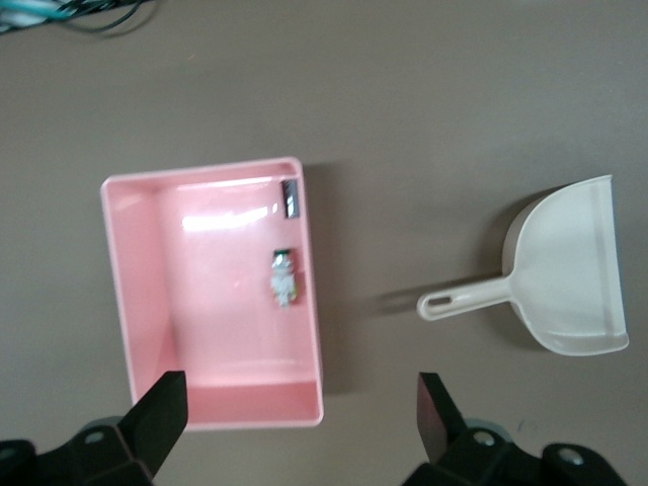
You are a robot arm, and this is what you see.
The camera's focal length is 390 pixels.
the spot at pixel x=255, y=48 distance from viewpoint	544 mm
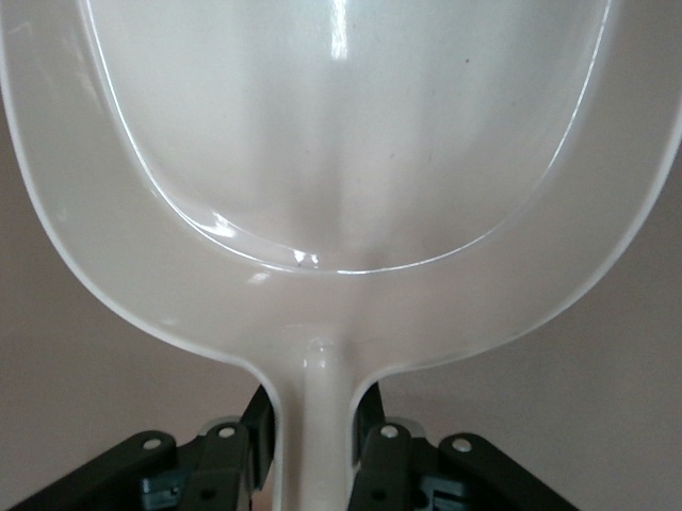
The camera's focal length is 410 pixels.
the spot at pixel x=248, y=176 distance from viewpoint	191 mm
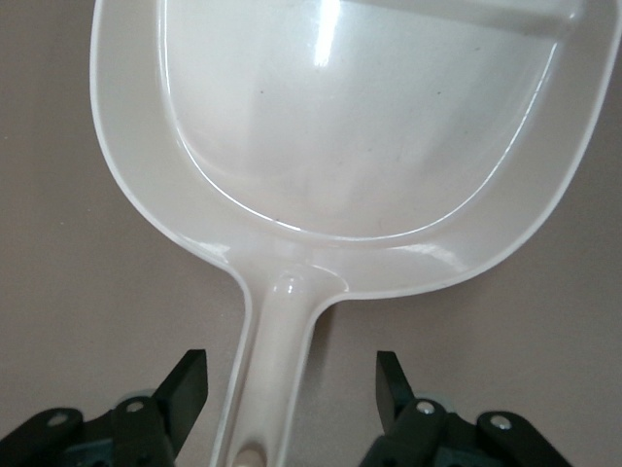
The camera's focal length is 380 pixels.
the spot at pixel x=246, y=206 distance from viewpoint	217 mm
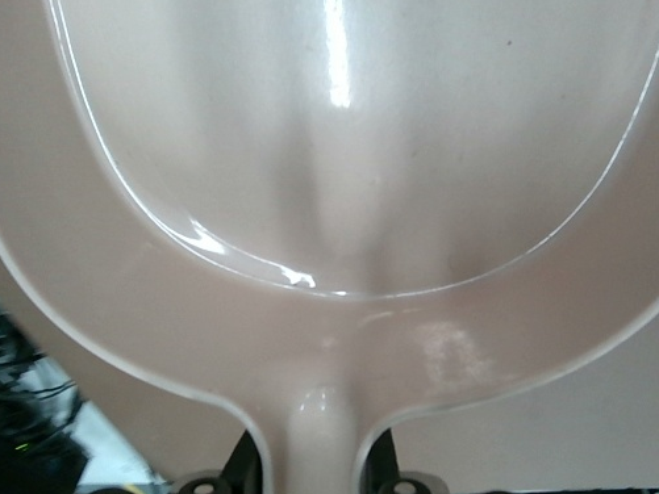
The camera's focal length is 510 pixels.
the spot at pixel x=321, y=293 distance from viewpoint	200 mm
